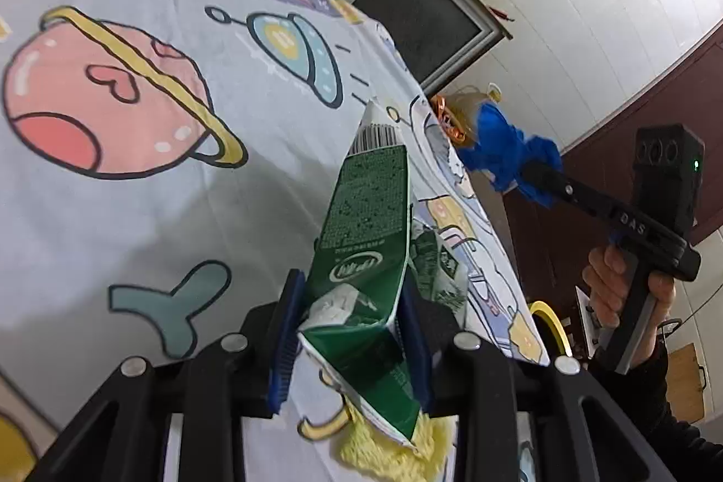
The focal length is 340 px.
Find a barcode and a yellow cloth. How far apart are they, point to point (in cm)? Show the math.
Barcode: pixel (375, 136), depth ≈ 18.0 cm
Yellow cloth: pixel (365, 448), depth ≈ 15.2 cm
Difference in the image plane ≈ 17.3 cm
Depth difference = 18.0 - 15.2 = 2.8 cm
Total distance = √(difference in the image plane² + depth difference²) = √(17.3² + 2.8²) = 17.5 cm
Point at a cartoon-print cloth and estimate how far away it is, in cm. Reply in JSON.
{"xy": [135, 106], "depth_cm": 17.8}
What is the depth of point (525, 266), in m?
1.829
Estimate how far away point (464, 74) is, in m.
1.789
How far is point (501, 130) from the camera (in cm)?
22.5
